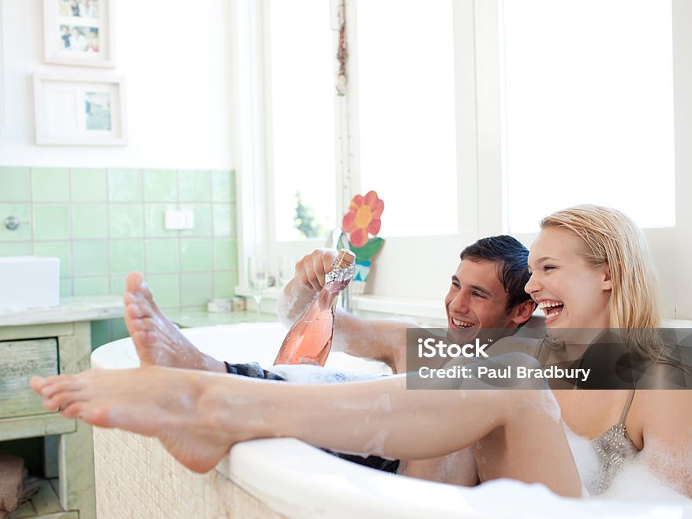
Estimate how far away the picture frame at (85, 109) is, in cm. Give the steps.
Edge pixels: (33, 108), (124, 108)
Physical size ≈ 35.0 cm
Size in pixels = 124 - 33 = 91 px
Focal length ≈ 700 px
Distance from the camera = focal length * physical size / size in pixels = 700 * 35.0 / 91 = 269.2 cm
